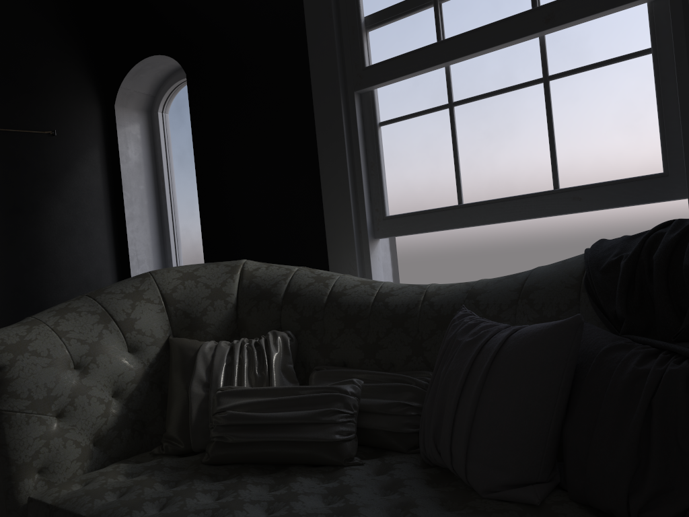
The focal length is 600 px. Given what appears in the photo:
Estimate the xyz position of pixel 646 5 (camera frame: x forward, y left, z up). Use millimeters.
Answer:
(2180, -1105, 967)

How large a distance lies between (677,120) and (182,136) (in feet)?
11.0

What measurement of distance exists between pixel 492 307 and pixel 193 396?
109cm

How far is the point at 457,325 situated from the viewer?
1.82 m

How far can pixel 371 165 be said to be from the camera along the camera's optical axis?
2.93 meters

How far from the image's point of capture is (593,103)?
231 centimetres

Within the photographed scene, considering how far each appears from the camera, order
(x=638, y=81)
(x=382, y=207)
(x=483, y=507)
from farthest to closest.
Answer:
(x=382, y=207)
(x=638, y=81)
(x=483, y=507)

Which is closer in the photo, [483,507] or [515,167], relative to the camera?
[483,507]

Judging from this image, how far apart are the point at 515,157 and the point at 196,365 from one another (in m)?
1.55

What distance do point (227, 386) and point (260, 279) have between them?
595 millimetres

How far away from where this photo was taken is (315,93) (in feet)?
9.87

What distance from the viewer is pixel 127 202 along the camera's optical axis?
435cm

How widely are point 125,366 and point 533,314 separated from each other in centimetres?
150

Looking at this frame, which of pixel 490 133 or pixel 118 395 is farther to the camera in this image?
pixel 490 133

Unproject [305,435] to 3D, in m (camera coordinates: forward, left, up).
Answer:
(1.81, 0.12, -0.50)

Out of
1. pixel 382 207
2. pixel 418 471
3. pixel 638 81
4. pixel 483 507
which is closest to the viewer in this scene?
pixel 483 507

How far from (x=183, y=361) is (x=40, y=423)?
20.3 inches

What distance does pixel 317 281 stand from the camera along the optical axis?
2477 millimetres

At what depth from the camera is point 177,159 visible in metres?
4.46

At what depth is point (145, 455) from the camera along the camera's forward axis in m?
2.16

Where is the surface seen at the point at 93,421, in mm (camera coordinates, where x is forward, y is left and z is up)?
(2140, 899, -540)

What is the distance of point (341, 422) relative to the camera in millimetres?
1837

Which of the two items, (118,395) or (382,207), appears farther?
(382,207)
